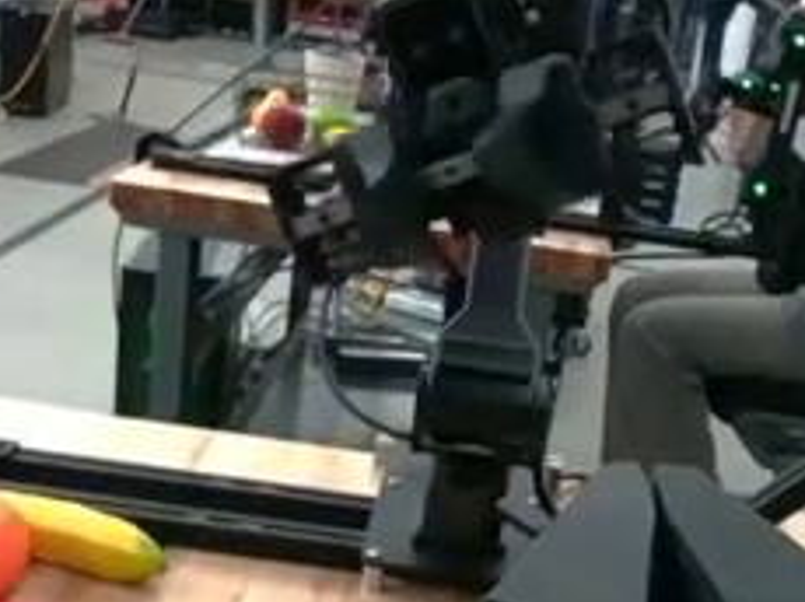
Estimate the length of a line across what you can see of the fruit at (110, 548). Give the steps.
True size ≈ 8.3 cm
Edges: (28, 523), (162, 564)
Size in the image = sqrt((162 - 28)^2 + (564 - 523)^2) = 140 px
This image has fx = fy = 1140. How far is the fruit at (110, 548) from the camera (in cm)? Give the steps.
Distance from the camera = focal length * true size / size in the image = 1140 * 8.3 / 140 = 67.6 cm
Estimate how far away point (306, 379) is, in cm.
267.5
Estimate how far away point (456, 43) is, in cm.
54.7
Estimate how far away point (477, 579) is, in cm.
74.2
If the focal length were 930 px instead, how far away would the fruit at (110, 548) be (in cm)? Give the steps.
Distance from the camera = focal length * true size / size in the image = 930 * 8.3 / 140 = 55.1 cm
